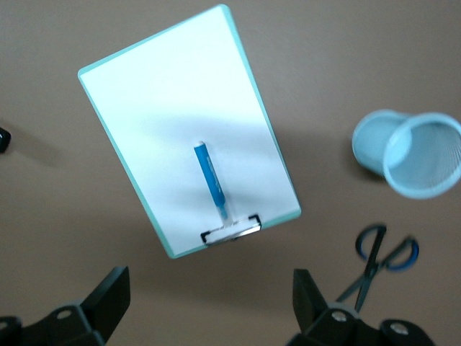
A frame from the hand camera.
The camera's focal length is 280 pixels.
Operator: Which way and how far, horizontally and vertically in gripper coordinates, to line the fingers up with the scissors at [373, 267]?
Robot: Right: 23.7 cm and down: 11.8 cm
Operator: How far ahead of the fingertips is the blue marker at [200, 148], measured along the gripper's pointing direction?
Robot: 23.4 cm
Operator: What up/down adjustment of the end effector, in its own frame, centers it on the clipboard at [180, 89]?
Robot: Up: 14.9 cm
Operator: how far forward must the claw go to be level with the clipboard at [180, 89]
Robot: 23.7 cm
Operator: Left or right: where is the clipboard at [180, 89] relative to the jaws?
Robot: Left
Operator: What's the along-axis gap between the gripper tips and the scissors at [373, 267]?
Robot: 26.0 cm
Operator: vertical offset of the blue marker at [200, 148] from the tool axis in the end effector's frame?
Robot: Up: 6.9 cm
